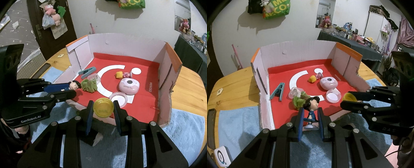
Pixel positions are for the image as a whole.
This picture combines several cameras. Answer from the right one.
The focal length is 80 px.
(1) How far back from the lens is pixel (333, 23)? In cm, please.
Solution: 101.4 cm
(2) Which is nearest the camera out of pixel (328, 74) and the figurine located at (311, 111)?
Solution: The figurine located at (311, 111)
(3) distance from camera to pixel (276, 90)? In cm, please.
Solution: 19.9 cm
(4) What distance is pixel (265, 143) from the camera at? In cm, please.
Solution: 4.6 cm
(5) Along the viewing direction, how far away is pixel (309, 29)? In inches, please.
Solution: 42.2 in
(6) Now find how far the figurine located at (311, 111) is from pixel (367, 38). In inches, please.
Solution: 77.5 in
